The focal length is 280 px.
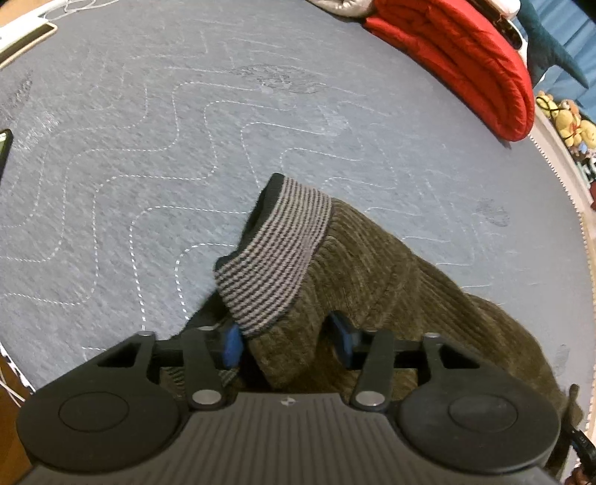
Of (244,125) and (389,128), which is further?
(389,128)

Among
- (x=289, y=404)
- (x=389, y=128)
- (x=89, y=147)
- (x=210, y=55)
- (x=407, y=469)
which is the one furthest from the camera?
(x=389, y=128)

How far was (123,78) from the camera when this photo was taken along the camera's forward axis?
267 mm

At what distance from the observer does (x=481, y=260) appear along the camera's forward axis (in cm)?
36.4

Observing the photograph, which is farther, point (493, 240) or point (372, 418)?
point (493, 240)

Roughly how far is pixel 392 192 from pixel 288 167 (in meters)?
0.142

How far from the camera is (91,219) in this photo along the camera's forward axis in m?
0.200

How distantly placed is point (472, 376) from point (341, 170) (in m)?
0.288

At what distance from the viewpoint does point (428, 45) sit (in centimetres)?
55.5

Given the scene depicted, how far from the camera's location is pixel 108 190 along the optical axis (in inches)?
8.46

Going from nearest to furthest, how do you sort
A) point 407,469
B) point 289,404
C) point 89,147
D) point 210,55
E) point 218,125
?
point 407,469 < point 289,404 < point 89,147 < point 218,125 < point 210,55

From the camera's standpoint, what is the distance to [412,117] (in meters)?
0.447

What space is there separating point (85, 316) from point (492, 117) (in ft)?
3.246

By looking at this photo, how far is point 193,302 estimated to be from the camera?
0.207 metres

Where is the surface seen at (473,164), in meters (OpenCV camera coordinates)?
(0.386, -0.184, 0.475)

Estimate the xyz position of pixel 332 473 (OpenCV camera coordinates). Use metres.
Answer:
(0.008, 0.041, 0.038)

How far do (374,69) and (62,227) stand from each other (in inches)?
23.84

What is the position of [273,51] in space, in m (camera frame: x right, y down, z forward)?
(-0.029, -0.342, 0.386)

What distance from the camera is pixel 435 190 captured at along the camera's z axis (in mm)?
378

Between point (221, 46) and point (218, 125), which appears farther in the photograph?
point (221, 46)

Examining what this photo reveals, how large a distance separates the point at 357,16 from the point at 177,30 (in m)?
0.561

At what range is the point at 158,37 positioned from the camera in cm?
31.9

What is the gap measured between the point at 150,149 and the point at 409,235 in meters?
0.309
